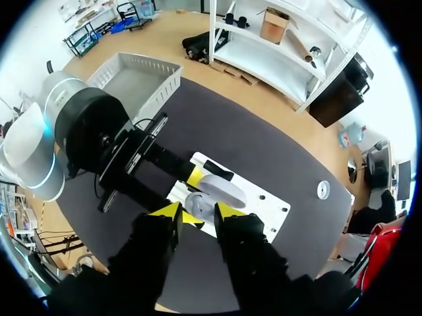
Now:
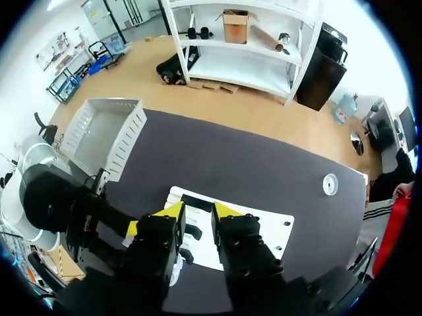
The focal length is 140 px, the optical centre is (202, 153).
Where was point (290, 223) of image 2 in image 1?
[287, 210]
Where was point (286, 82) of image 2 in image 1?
[304, 91]
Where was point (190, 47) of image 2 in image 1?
[222, 30]
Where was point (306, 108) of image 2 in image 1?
[315, 121]
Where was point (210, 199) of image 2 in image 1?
[228, 171]
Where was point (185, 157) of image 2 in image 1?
[212, 129]
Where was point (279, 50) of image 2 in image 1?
[308, 61]
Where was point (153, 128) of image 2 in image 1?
[184, 95]
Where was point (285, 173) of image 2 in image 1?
[291, 167]
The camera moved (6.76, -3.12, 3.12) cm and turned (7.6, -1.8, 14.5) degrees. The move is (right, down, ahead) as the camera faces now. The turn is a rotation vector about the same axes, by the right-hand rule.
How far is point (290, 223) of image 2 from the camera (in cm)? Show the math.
Same point in image 1: (287, 210)
Lens distortion: too large to triangulate
Depth: about 24.1 cm
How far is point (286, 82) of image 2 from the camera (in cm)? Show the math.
Same point in image 1: (304, 91)
Lens distortion: too large to triangulate
Depth: about 116.5 cm
